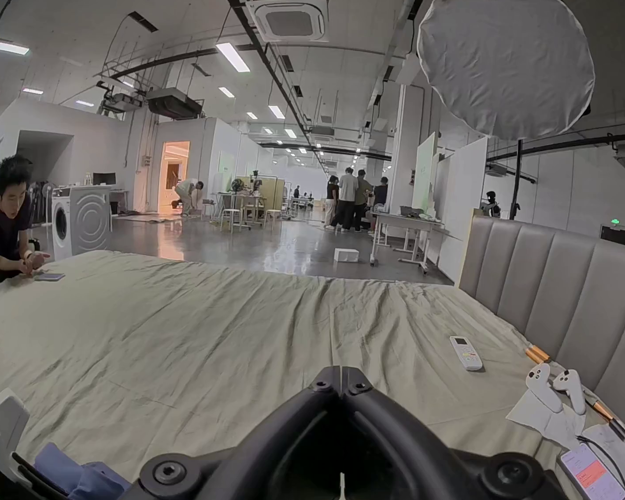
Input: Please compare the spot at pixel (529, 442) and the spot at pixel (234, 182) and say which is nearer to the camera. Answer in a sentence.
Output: It's the spot at pixel (529, 442).
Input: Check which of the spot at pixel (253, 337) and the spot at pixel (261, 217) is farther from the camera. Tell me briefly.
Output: The spot at pixel (261, 217).
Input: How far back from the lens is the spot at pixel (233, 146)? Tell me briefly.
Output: Looks like 735.1 cm.
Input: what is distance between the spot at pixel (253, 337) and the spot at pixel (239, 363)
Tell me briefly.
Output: Looks like 10.3 cm.
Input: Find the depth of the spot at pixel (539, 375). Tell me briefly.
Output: Looks like 33.6 cm.
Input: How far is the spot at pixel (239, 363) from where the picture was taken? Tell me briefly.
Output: Roughly 44.3 cm from the viewpoint.
